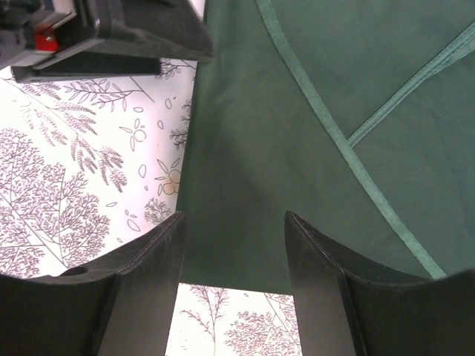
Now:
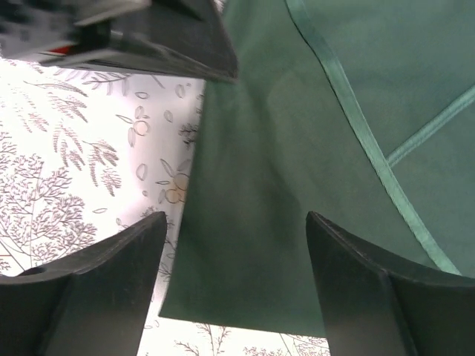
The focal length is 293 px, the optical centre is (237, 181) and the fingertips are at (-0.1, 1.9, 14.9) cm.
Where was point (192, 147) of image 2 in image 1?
[181, 148]
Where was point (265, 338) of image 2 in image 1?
[254, 303]
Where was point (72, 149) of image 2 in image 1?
[86, 157]
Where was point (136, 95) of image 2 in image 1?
[133, 110]
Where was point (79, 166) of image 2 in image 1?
[93, 170]
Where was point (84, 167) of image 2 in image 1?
[97, 170]
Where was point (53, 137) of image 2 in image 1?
[71, 148]
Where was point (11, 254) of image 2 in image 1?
[45, 244]
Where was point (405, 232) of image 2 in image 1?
[371, 208]
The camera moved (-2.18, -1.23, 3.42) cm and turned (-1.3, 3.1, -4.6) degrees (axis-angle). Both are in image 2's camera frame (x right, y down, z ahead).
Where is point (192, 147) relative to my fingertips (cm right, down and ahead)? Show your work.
In image 1: (181, 148)
Lens distortion: small
Corrected for the turn = (181, 148) rotated by (1.3, -3.1, 4.6) degrees = (167, 136)
Shift in x = 167 - 192 = -25 px
Pixels from centre = 167 - 237 = -70 px
Depth = (focal length · move right - pixels from centre · move ahead) / shift = (293 · (-2.18) - (-70) · 3.42) / (-25) = (-638.74 - (-239.4)) / (-25) = -399.34 / (-25) = 16.0 cm
Right of the camera = (x - centre x) · depth / focal length = (192 - 237) · 16.0 / 293 = -2.5 cm
Down from the camera = (y - centre y) · depth / focal length = (147 - 181) · 16.0 / 293 = -1.9 cm
Offset = (right, down, depth) - fingertips = (-2.5, -1.9, 16.0) - (-0.1, 1.9, 14.9) = (-2.4, -3.8, 1.1) cm
Between the fingers? no
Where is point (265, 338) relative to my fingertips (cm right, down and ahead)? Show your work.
In image 1: (254, 303)
Lens distortion: small
Corrected for the turn = (254, 303) rotated by (1.3, -3.1, 4.6) degrees = (229, 296)
Shift in y = 296 - 338 = -42 px
Pixels from centre = 296 - 181 = 115 px
Depth = (focal length · move down - pixels from centre · move ahead) / shift = (293 · (-1.23) - 115 · 3.42) / (-42) = (-360.39 - 393.3) / (-42) = -753.69 / (-42) = 17.9 cm
Right of the camera = (x - centre x) · depth / focal length = (265 - 237) · 17.9 / 293 = 1.7 cm
Down from the camera = (y - centre y) · depth / focal length = (338 - 181) · 17.9 / 293 = 9.6 cm
Offset = (right, down, depth) - fingertips = (1.7, 9.6, 17.9) - (-0.1, 1.9, 14.9) = (1.8, 7.7, 3.0) cm
Between the fingers? no
